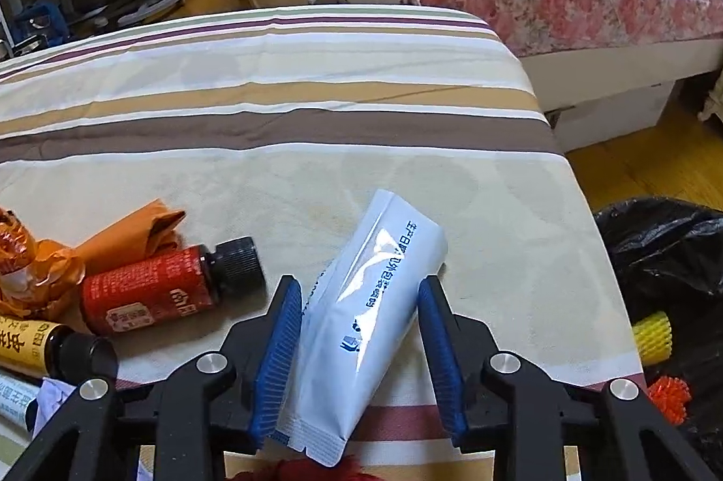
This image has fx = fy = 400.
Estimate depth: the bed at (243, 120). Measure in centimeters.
21.4 cm
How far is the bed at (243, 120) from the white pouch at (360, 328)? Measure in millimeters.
146 mm
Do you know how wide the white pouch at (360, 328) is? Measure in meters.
0.029 m
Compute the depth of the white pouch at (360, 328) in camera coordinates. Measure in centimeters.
10.8 cm
